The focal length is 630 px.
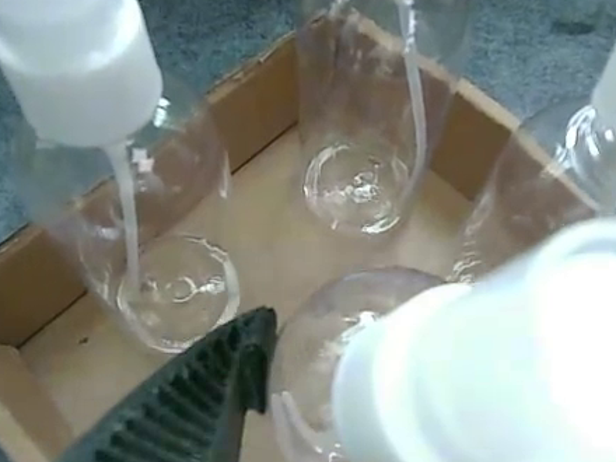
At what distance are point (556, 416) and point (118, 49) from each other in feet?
0.25

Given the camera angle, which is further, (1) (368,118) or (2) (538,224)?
(1) (368,118)

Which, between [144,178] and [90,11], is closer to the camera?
[90,11]

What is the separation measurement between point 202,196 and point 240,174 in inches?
3.63

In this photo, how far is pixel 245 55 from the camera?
0.24 meters

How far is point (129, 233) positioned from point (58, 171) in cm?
1.8

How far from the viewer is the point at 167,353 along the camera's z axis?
19.0 cm

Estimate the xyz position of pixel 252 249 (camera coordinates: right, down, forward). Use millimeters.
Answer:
(-18, 6, 206)

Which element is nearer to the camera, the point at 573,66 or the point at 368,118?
the point at 368,118

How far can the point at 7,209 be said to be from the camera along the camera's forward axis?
21.3 centimetres

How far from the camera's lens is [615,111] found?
0.10m

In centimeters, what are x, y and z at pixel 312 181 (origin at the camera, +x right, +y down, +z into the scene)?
(0.2, -1.5, 19.5)

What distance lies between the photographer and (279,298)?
199 millimetres

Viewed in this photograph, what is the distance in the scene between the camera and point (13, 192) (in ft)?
0.71

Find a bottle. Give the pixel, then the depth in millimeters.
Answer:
(528, 357), 50 millimeters

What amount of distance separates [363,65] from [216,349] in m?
0.07

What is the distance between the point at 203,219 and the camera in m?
0.13

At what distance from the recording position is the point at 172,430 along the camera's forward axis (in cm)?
8.6
